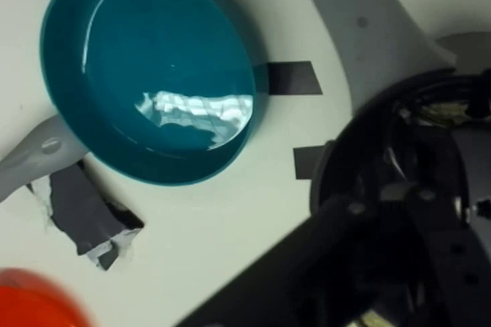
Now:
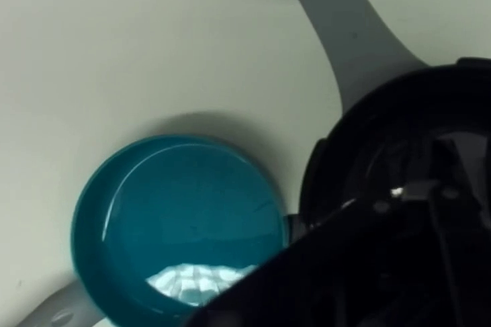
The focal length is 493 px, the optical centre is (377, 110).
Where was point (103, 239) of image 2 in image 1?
[83, 71]
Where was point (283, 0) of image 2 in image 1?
out of view
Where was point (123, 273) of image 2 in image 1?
[105, 104]
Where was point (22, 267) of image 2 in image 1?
[18, 91]
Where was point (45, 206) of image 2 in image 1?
[25, 32]
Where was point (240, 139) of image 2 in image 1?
out of view
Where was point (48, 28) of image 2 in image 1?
out of view
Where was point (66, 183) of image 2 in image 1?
[41, 9]
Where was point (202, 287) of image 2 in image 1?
[187, 129]
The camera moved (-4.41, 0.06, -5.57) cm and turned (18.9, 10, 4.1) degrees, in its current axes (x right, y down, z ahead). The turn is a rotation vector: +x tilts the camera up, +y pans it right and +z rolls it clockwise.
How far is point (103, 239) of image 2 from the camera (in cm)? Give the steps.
In image 1: (83, 71)
Lens distortion: small
Without the rotation = (83, 71) rotated by (-18.9, -10, -4.1) degrees = (-61, 272)
Parallax in x = -61 − 103 = -164 px
Pixels from centre = -61 − 377 = -438 px
Depth = (focal length × move right − pixels from centre × move ahead) ÷ parallax = (493 × (-4.41) − (-438) × (-5.57)) ÷ (-164) = (-2174.13 − 2439.66) ÷ (-164) = -4613.79 ÷ (-164) = 28.1 cm
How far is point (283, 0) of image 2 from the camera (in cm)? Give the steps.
In image 1: out of view, so can't triangulate
Depth ≈ 28.4 cm
